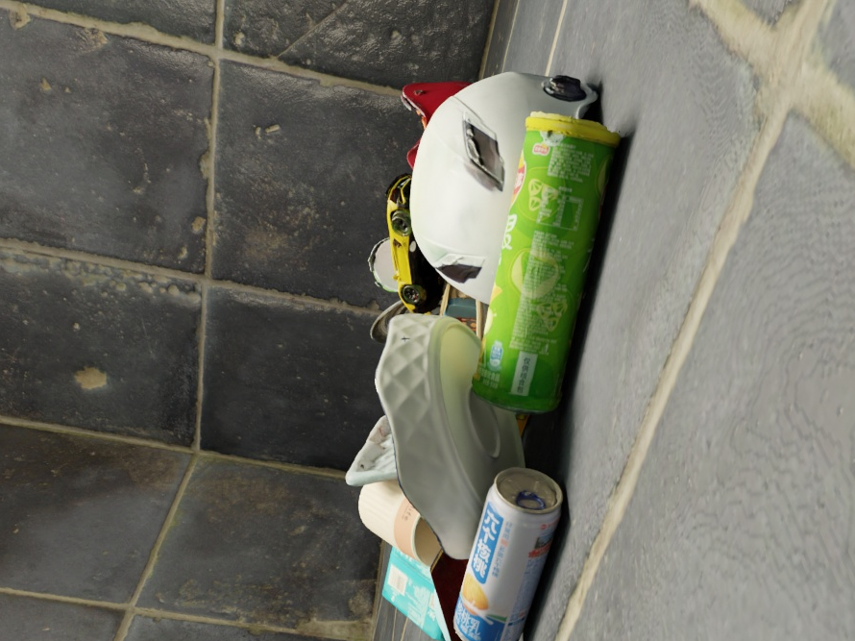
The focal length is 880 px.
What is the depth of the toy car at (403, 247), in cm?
93.0
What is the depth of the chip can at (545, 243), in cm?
66.7
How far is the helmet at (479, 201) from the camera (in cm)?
82.1
